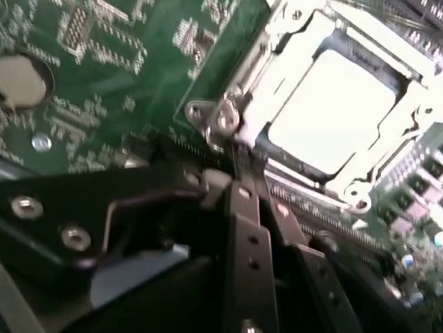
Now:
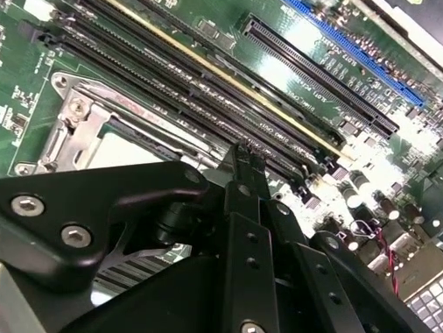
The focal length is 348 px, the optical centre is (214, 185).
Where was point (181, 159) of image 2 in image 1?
[409, 85]
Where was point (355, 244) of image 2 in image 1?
out of view
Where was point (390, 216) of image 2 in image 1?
out of view
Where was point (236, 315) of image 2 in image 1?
on the gripper
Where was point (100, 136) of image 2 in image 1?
[315, 55]
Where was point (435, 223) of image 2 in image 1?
out of view
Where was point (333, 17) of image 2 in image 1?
out of view
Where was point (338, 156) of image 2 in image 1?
out of view
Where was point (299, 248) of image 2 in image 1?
on the gripper
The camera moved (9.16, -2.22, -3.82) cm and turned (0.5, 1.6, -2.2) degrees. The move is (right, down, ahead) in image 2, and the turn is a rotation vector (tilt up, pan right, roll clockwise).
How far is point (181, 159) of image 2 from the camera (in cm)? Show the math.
Match in image 1: (409, 85)
Lens distortion: small
Without the rotation = (409, 85) rotated by (-0.5, -1.6, 2.2) degrees = (400, 97)
Parallax in x = 400 - 181 = 219 px
Pixels from centre = 400 - 214 = 186 px
Depth = (focal length * move right - pixels from centre * move ahead) / parallax = (348 * 9.16 - 186 * (-3.82)) / 219 = (3187.68 - (-710.52)) / 219 = 3898.2 / 219 = 17.8 cm
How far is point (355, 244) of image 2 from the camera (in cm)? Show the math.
Match in image 1: out of view, so can't triangulate
Estimated depth ~ 20.1 cm
